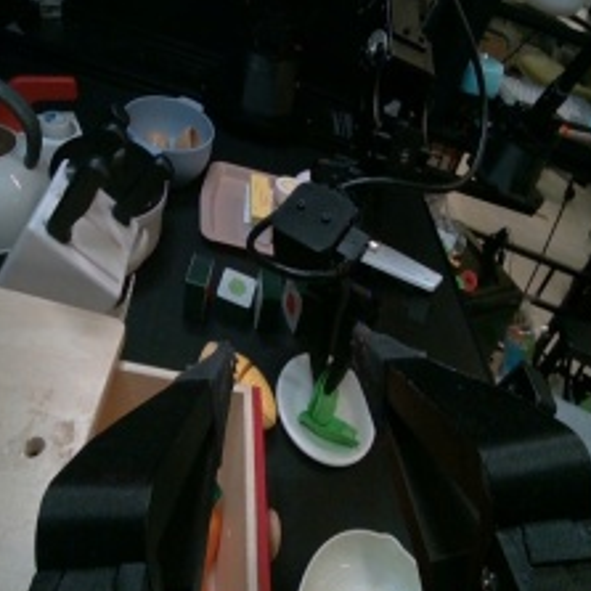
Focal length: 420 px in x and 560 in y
So how far away from us is the spot at pixel (123,552) in this picture, in cm? Answer: 6.8 cm.
Camera distance of the spot at pixel (579,481), in cm? Answer: 7.3 cm.
So how far is the spot at pixel (520,528) from the spot at pixel (123,549), in cm? Answer: 6.8 cm.
Looking at this photo, what's the depth of the spot at pixel (78,549), in cm? Answer: 6.8 cm.
does the spot at pixel (86,568) sit further than 5 cm away from the lens
Yes or no? Answer: Yes.
